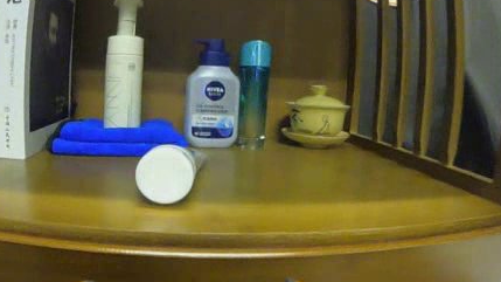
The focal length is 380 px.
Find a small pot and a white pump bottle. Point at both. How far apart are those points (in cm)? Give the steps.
Small pot: at (318, 115), depth ≈ 42.4 cm
White pump bottle: at (126, 45), depth ≈ 40.9 cm
Difference in the image plane ≈ 23.4 cm
Depth difference = 42.4 − 40.9 = 1.5 cm
Total distance = √(difference in the image plane² + depth difference²) = √(23.4² + 1.5²) = 23.4 cm
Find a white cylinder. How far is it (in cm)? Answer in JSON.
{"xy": [168, 165], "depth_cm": 23.2}
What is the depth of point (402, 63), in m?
0.39
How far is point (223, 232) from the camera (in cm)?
19.4
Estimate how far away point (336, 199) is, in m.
0.25
